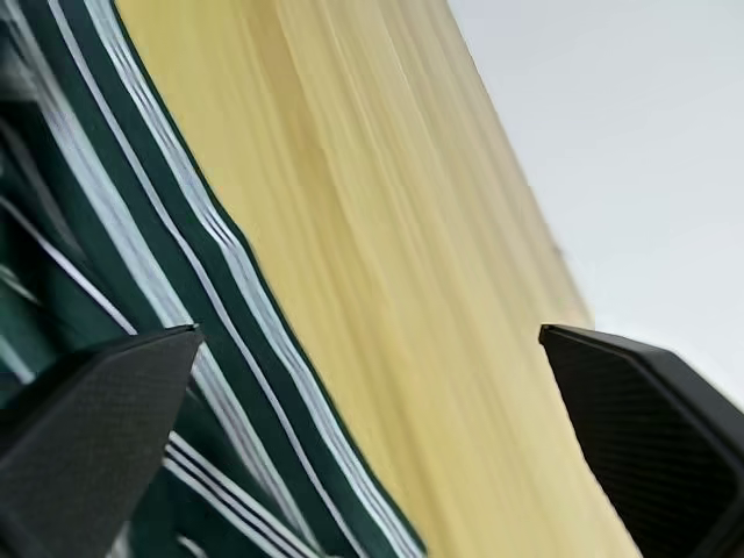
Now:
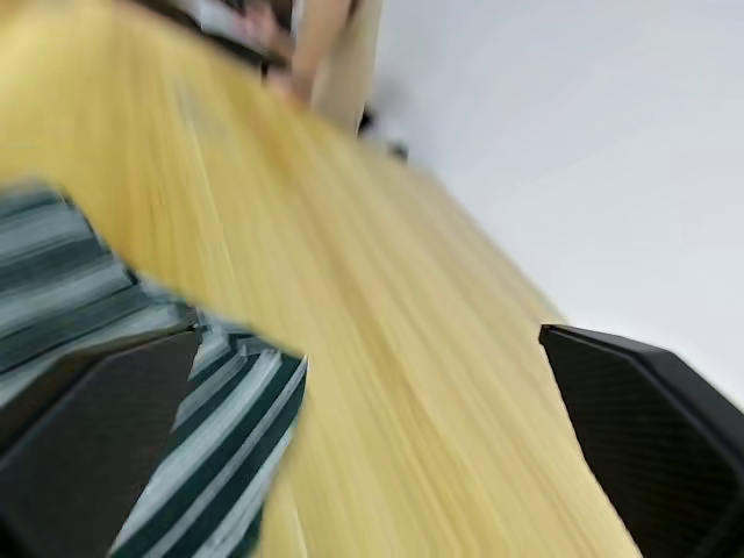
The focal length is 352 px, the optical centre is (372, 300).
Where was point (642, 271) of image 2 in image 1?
[629, 131]
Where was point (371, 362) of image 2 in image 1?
[291, 144]
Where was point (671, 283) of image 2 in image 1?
[653, 148]
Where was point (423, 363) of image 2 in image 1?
[361, 169]
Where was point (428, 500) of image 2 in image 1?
[331, 294]
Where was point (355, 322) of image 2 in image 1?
[277, 92]
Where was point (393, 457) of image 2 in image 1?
[297, 246]
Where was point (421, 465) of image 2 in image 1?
[331, 262]
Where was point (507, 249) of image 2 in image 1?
[494, 88]
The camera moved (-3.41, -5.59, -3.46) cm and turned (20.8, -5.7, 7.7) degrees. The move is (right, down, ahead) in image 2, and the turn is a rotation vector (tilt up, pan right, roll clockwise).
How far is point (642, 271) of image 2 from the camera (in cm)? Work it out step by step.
Match in image 1: (629, 131)
Lens distortion: small
With the camera's turn undone = (629, 131) rotated by (-20.8, 5.7, -7.7) degrees = (636, 231)
Parallax in y = 231 - 271 = -40 px
Pixels from centre = 231 - 300 = -69 px
Depth = (focal length * move down - pixels from centre * move ahead) / parallax = (352 * (-5.59) - (-69) * (-3.46)) / (-40) = (-1967.68 - 238.74) / (-40) = -2206.42 / (-40) = 55.2 cm
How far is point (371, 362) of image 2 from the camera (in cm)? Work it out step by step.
Match in image 1: (291, 144)
Lens distortion: small
With the camera's turn undone = (291, 144) rotated by (-20.8, 5.7, -7.7) degrees = (322, 291)
Parallax in y = 291 - 362 = -71 px
Pixels from centre = 291 - 300 = -9 px
Depth = (focal length * move down - pixels from centre * move ahead) / parallax = (352 * (-5.59) - (-9) * (-3.46)) / (-71) = (-1967.68 - 31.14) / (-71) = -1998.82 / (-71) = 28.2 cm
